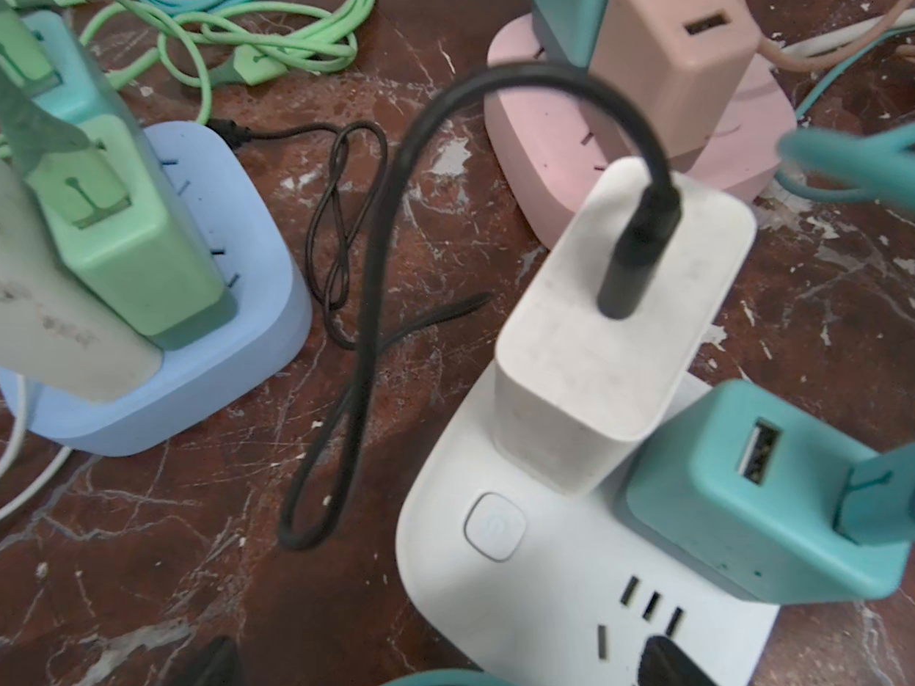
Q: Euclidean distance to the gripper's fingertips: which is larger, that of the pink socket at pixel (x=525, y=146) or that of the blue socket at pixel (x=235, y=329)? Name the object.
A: the pink socket
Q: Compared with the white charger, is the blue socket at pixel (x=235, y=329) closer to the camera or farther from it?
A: farther
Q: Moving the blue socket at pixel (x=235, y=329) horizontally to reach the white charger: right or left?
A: right
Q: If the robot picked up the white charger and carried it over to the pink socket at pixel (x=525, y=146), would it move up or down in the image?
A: up
